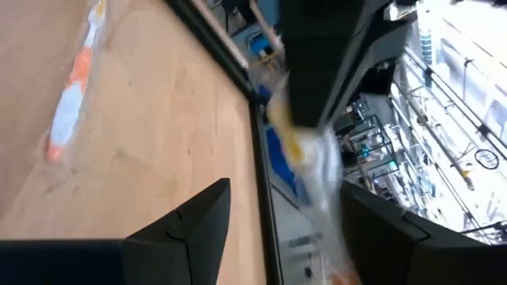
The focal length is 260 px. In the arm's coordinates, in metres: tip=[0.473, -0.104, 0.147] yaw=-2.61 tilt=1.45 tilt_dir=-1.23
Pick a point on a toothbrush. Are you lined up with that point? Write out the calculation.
Toothbrush: at (73, 94)
Going straight down, the gripper lands at: (64, 280)
Gap right in the image ≈ -0.079 m, after correcting for the viewing angle (in raw pixels, the point is right of the landing spot)
Gap up in the image ≈ 0.114 m
Image right, in the arm's axes = (cos(yaw), sin(yaw)) = (cos(-2.61), sin(-2.61)) = (-0.862, -0.507)
Image up, in the arm's axes = (-sin(yaw), cos(yaw)) = (0.507, -0.862)
Move = gap right × image right + gap up × image up = -0.079 × (-0.862, -0.507) + 0.114 × (0.507, -0.862) = (0.126, -0.058) m
New position = tip + move = (0.473, -0.104) + (0.126, -0.058) = (0.599, -0.162) m
Length of the move = √(0.126² + (-0.058)²) = 0.139 m
Lined up (within 0.02 m)? 0.139 ≥ 0.02, so no
